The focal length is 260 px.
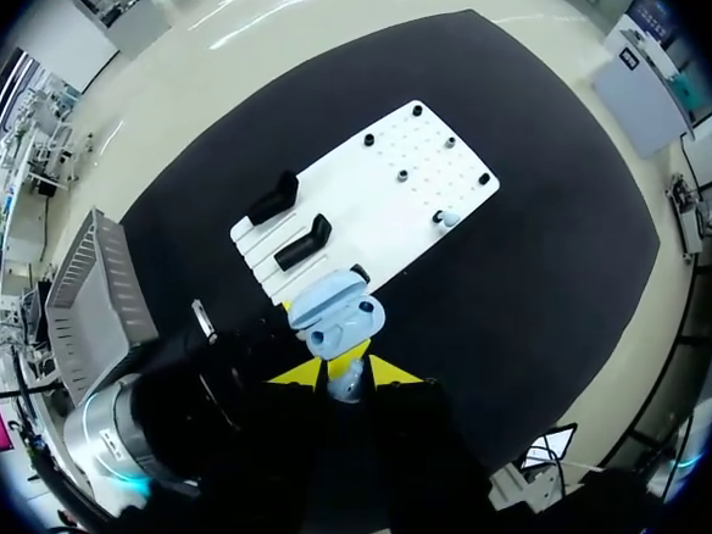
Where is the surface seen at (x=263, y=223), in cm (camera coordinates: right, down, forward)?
(-10.5, -5.0, 28.0)

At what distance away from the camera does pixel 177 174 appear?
1.003 feet

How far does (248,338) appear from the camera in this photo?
274 millimetres

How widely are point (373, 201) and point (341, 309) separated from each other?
0.173 metres

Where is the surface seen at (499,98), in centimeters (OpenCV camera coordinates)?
(22.1, -26.0, 28.8)

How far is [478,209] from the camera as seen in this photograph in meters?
0.273

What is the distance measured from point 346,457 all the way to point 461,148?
0.407 m

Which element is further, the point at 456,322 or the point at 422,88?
the point at 422,88

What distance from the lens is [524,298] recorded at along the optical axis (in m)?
0.261

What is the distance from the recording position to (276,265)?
0.275m

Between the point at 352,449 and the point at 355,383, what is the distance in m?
0.219

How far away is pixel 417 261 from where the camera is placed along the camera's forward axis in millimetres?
272

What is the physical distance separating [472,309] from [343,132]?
26.1 cm

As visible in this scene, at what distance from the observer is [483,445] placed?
0.801 ft

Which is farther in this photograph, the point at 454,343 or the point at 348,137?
the point at 348,137

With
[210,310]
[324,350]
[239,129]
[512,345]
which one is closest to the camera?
[324,350]

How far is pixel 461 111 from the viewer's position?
287 millimetres

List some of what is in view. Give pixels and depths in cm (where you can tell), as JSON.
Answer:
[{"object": "earbud", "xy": [345, 379]}, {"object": "open case", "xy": [333, 317], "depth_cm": 13.1}]
